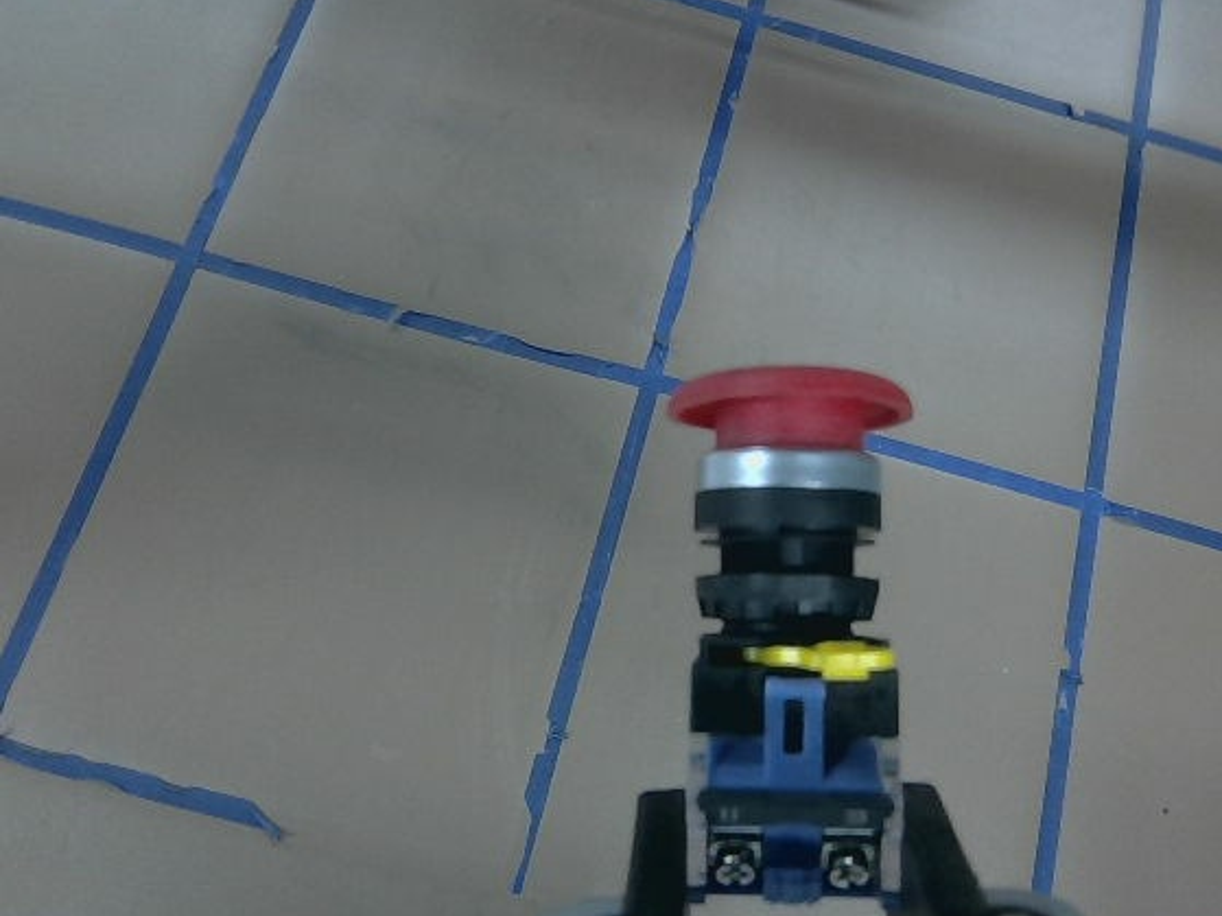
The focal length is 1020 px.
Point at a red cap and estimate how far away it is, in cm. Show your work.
Pixel: (799, 407)
Edges: (669, 405), (910, 409)
Span in the image = √((910 - 669)² + (409 - 405)²) = 241 px
Physical span ≈ 3.7 cm
Depth = focal length × physical span / span in the image = 1020 × 3.7 / 241 = 15.7 cm
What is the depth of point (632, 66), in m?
0.538
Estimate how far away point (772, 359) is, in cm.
51.2
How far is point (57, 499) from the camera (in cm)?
45.5
